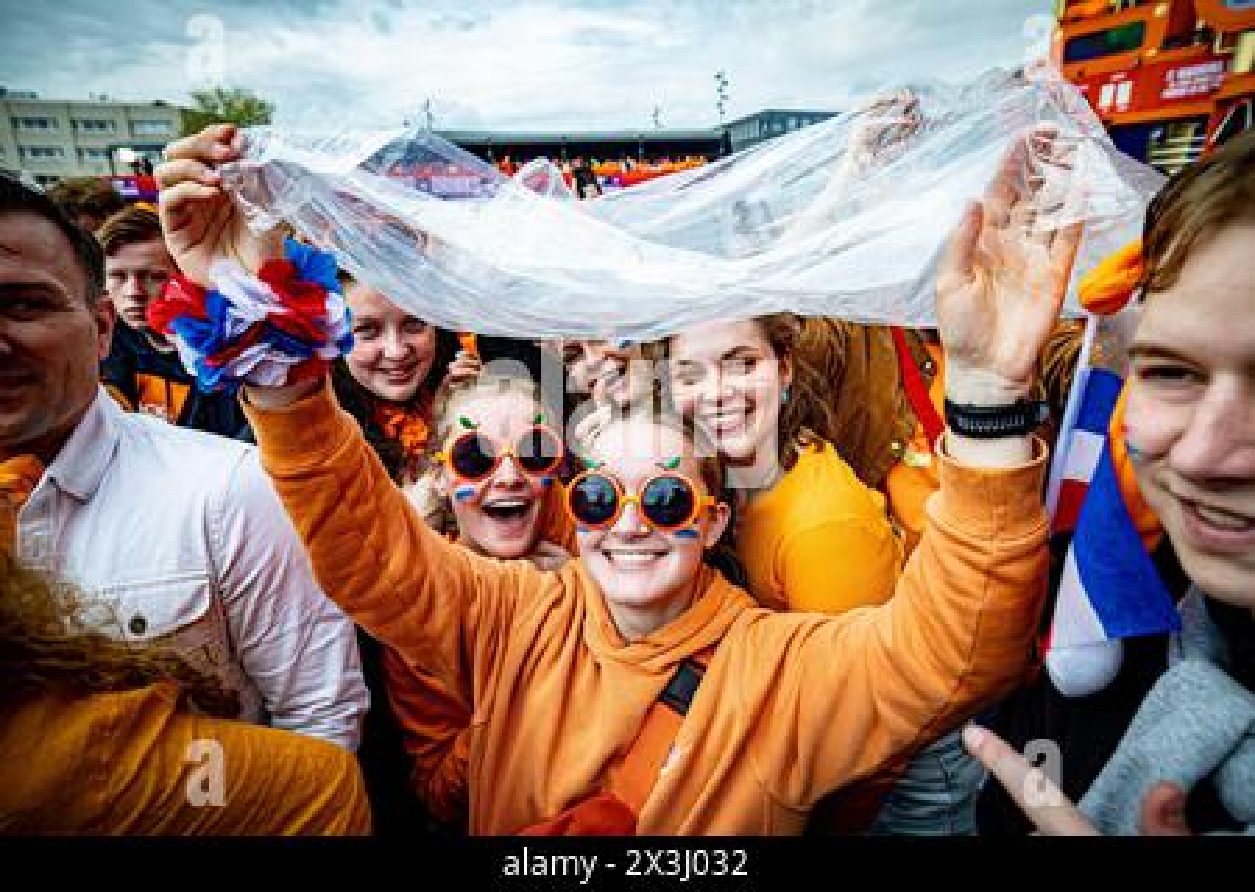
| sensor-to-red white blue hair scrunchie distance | 688 mm |
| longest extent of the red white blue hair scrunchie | 166 mm |
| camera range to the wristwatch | 639 mm |
